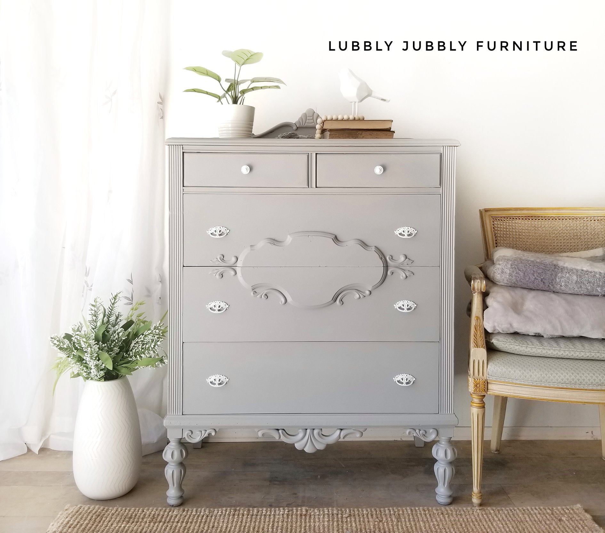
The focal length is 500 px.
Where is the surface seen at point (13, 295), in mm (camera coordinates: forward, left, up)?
(2072, 1193, -119)

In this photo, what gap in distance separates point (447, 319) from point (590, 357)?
49cm

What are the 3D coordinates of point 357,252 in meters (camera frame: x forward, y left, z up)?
(1.78, -0.19, 0.05)

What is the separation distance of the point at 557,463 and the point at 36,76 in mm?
2692

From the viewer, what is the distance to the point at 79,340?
1.85m

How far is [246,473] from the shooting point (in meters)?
2.06

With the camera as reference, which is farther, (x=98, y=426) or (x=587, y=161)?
(x=587, y=161)

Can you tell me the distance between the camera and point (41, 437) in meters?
2.18

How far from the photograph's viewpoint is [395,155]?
1.77 m

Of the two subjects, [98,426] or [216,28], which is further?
[216,28]

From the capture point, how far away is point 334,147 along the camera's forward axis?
177 cm

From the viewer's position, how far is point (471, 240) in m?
2.35

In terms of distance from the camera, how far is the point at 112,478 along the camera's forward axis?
182 centimetres

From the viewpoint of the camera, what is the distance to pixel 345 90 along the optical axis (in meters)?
1.99

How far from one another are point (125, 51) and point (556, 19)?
1907mm

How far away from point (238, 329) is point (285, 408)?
330mm

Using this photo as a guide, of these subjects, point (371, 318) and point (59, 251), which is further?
point (59, 251)

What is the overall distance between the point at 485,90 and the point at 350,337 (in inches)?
52.9

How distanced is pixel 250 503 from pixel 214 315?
0.70 meters

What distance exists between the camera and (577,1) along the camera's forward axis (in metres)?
2.26

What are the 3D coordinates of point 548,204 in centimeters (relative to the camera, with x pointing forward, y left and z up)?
(235, -115, 29)
